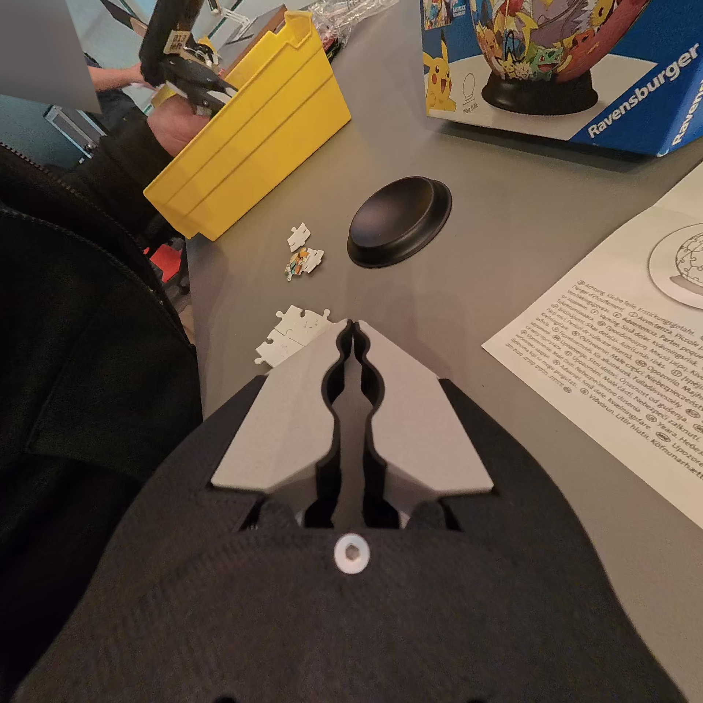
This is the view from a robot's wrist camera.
Is pixel <291, 331> less than 4 inches from the camera? (Y/N) Answer: N.
Is pixel <473, 578> less than 0.8 inches from the camera? (Y/N) Answer: N.
Is pixel <223, 330> less than 30 inches from the camera? (Y/N) Answer: Y.
Is pixel <470, 465> less than 7 inches from the camera? (Y/N) Answer: Y.
Is pixel <430, 74> less than 20 inches from the camera? (Y/N) Answer: Y.
